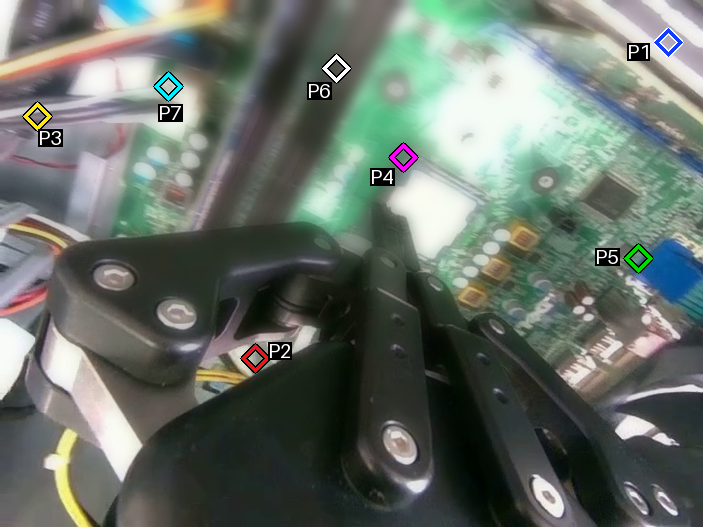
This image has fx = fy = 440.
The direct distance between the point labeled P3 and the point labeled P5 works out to 0.241 m.
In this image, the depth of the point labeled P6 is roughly 0.159 m.
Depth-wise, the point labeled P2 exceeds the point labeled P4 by 0.052 m.
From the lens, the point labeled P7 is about 0.142 m away.
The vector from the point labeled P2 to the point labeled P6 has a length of 0.149 m.
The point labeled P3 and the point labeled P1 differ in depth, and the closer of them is the point labeled P1.
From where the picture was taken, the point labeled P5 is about 0.203 m away.
